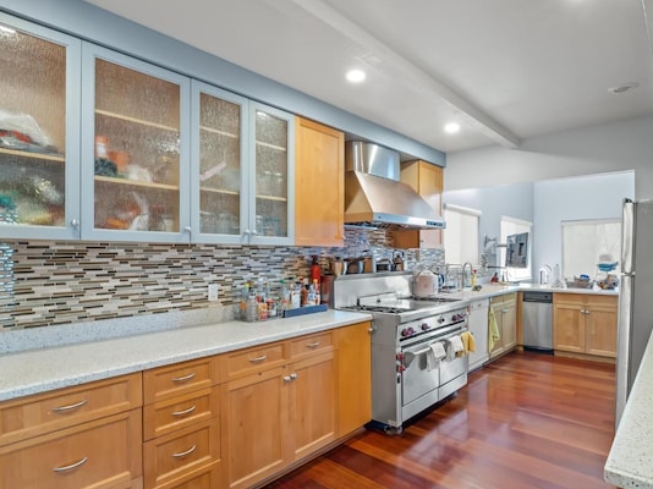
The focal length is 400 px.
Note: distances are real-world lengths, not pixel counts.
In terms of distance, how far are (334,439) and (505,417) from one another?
1.46 m

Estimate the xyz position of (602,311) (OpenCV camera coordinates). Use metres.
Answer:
(3.33, 0.81, 4.65)

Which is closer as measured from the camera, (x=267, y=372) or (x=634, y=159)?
(x=267, y=372)

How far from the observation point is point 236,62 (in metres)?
2.46

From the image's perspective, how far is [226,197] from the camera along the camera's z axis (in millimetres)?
2509

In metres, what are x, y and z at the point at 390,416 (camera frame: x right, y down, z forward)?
(0.47, 1.24, 2.83)

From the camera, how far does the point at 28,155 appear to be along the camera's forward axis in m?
1.76

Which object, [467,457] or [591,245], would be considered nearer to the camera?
[467,457]

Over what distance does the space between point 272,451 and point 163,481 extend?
608 mm

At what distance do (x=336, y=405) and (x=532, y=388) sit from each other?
7.39 ft

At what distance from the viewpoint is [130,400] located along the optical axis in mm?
1680

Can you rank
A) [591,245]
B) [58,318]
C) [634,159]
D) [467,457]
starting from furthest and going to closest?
[591,245] > [634,159] > [467,457] > [58,318]

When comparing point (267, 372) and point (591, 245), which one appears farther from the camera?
point (591, 245)

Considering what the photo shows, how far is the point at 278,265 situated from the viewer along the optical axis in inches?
123

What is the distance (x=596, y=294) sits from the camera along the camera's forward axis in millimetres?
4669

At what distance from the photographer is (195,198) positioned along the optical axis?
230 cm

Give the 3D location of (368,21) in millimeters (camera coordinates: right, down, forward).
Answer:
(218, -1134, 2048)

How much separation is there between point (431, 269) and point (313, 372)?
2809 mm

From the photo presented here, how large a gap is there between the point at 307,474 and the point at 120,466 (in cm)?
111

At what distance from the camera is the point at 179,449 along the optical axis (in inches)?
71.9

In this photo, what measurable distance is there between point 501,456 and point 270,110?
2.73 meters

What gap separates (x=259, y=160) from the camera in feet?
8.88

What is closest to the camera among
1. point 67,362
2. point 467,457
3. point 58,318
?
point 67,362
